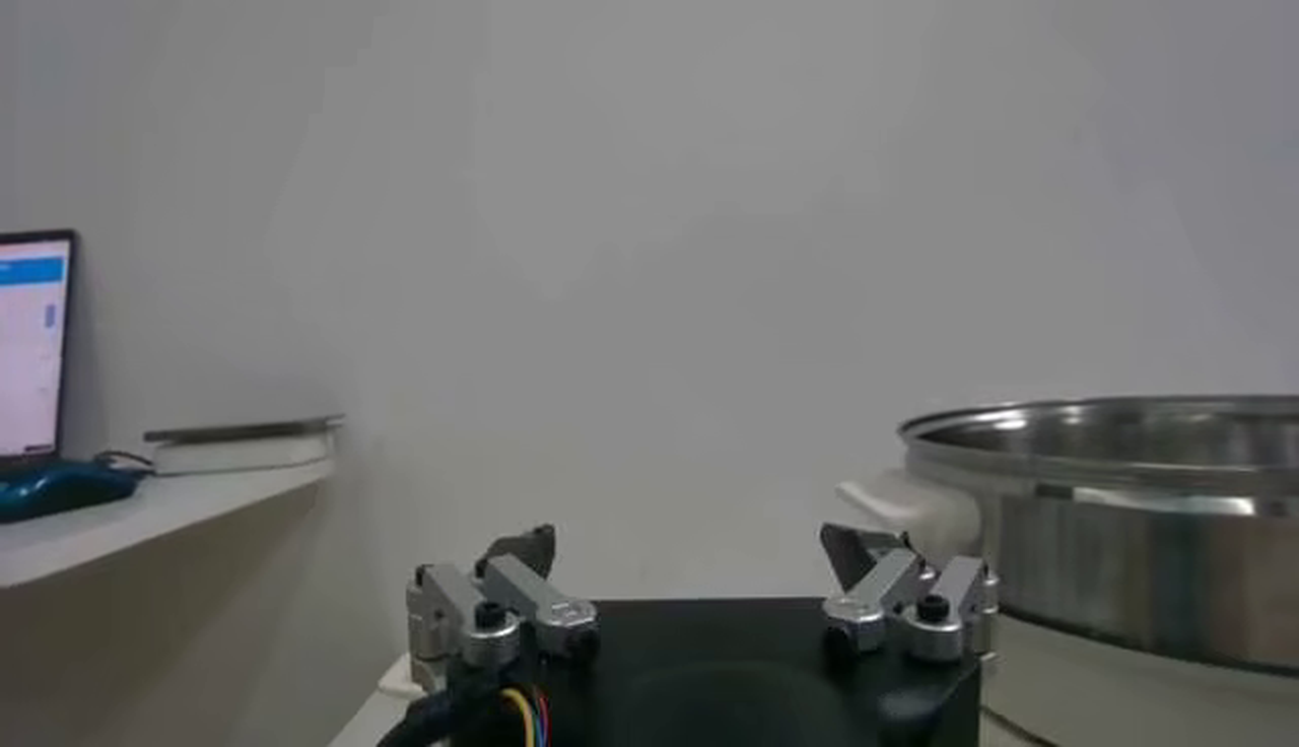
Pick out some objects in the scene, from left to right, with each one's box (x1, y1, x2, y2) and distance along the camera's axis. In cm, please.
1. laptop: [0, 229, 79, 475]; 64.6 cm
2. dark computer mouse: [0, 461, 146, 524]; 44.0 cm
3. stainless steel pot: [899, 396, 1299, 676]; 24.4 cm

